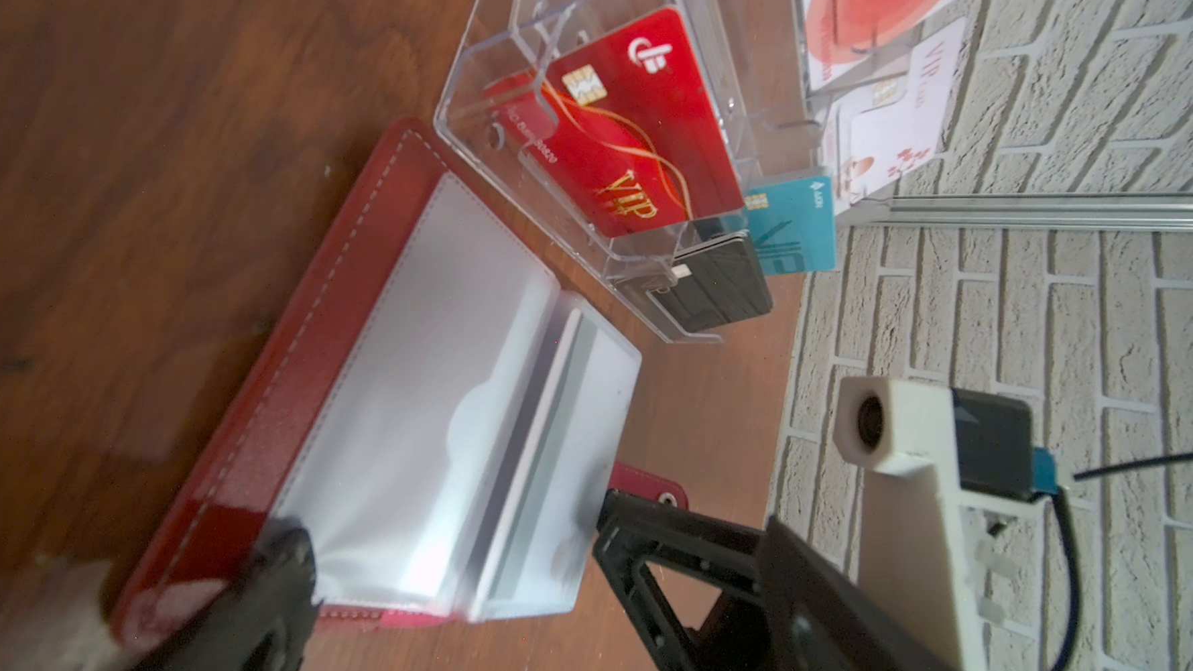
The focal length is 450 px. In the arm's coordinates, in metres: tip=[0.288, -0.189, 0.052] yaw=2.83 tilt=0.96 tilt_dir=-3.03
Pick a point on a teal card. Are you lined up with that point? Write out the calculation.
Teal card: at (805, 220)
Spot straight below the gripper: (433, 498)
Offset right in the picture: about 0.159 m
Offset up in the picture: about 0.066 m
Picture right, in the arm's axes = (cos(yaw), sin(yaw)) = (cos(2.83), sin(2.83)) = (-0.952, 0.307)
Picture up, in the arm's axes = (-sin(yaw), cos(yaw)) = (-0.307, -0.952)
Move = offset right * picture right + offset up * picture up = 0.159 * (-0.952, 0.307) + 0.066 * (-0.307, -0.952) = (-0.172, -0.014) m
Goal = tip + move = (0.288, -0.189) + (-0.172, -0.014) = (0.116, -0.203) m
Distance to move = sqrt((-0.172)^2 + (-0.014)^2) = 0.173 m
Lined up (within 0.02 m)? 0.173 >= 0.02, so no
